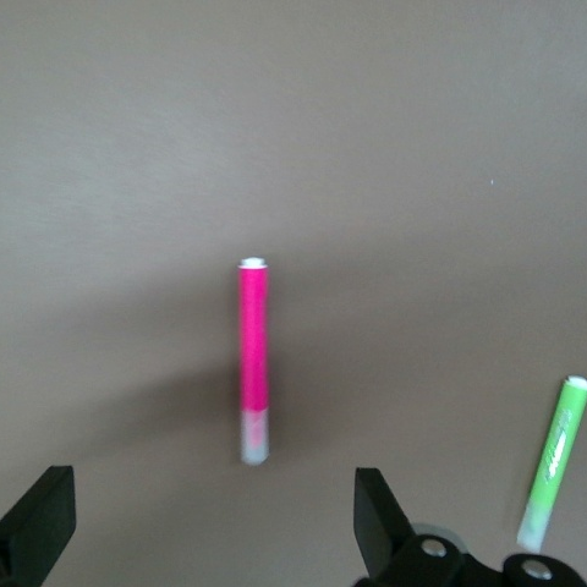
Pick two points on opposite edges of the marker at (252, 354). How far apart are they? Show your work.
Physical size ~ 13.7 cm
Opposite edges: (252, 258), (254, 465)
Size in the image = sqrt((254 - 252)**2 + (465 - 258)**2) = 207 px
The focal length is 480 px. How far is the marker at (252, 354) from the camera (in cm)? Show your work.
Distance = focal length * physical size / size in the image = 480 * 13.7 / 207 = 31.8 cm
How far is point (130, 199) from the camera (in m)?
0.284
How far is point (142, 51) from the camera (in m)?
0.274
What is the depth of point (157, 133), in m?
0.281
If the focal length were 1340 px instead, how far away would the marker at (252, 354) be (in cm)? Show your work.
Distance = focal length * physical size / size in the image = 1340 * 13.7 / 207 = 88.7 cm
